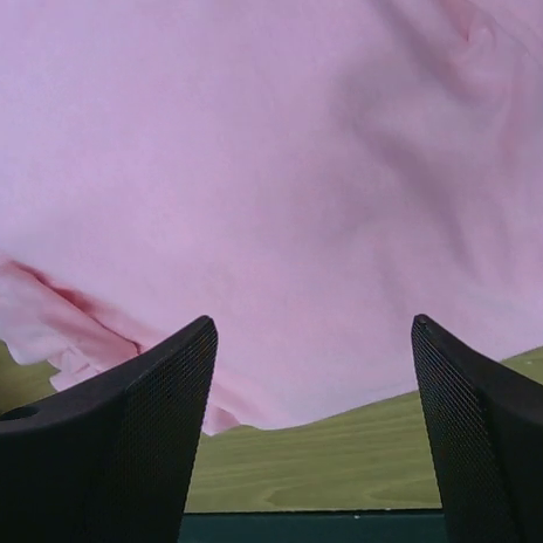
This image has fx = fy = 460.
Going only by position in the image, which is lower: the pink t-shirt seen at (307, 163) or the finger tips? The finger tips.
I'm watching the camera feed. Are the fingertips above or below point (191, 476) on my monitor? Above.
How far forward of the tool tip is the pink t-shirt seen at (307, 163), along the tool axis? 122 millimetres.
